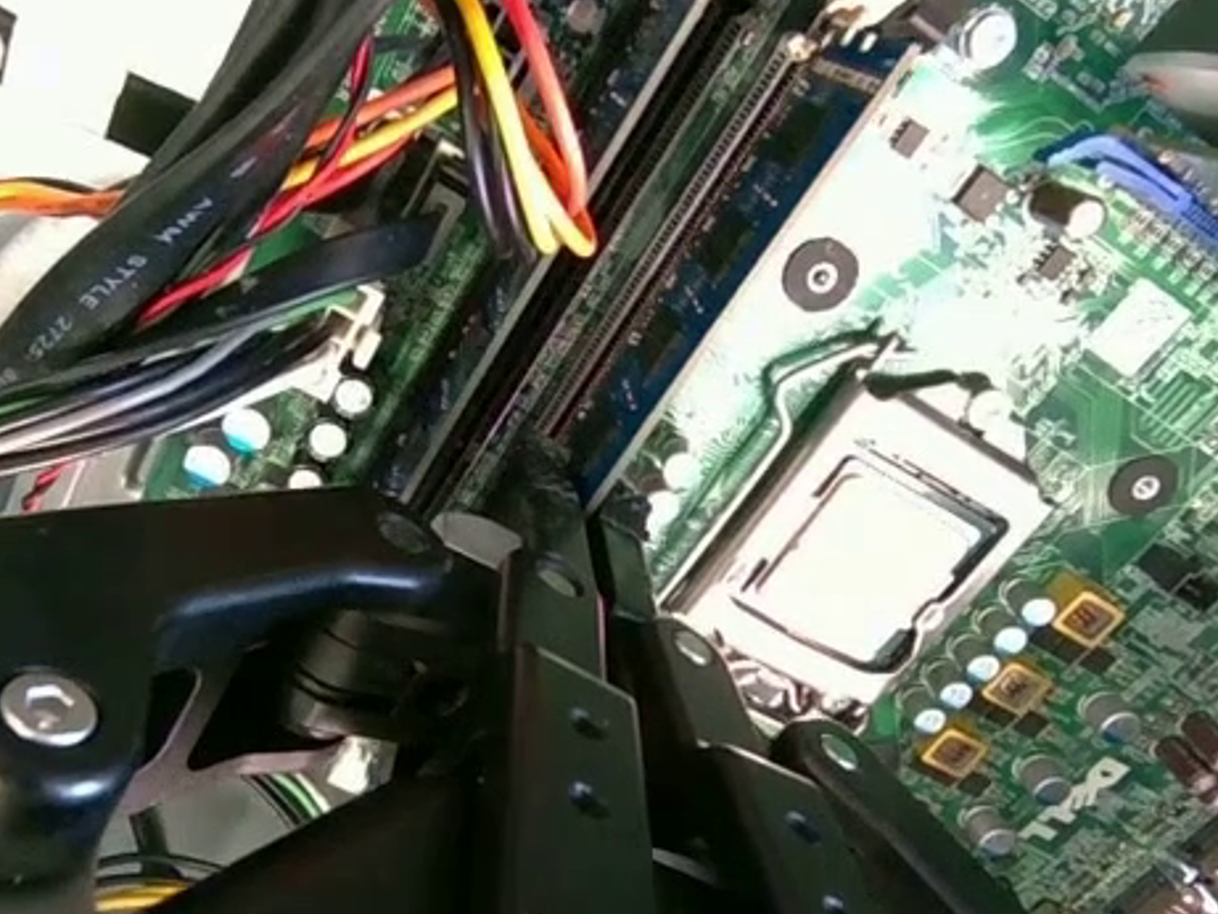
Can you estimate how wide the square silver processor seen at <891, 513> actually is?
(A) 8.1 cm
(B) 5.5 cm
B
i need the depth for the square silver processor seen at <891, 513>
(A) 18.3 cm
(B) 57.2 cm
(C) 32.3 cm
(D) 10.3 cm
A
